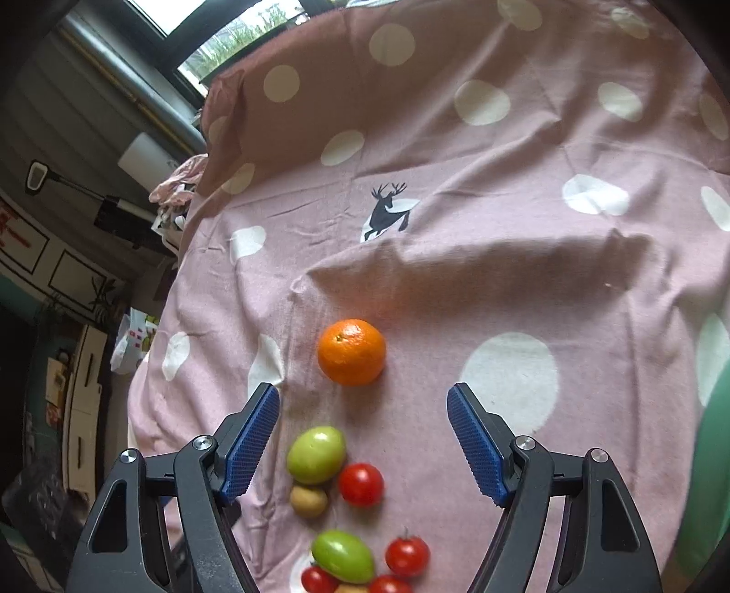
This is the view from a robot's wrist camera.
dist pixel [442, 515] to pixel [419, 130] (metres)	0.360
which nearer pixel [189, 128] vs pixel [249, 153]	pixel [249, 153]
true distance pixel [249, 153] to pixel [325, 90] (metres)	0.179
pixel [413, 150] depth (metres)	0.272
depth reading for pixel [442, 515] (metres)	0.139
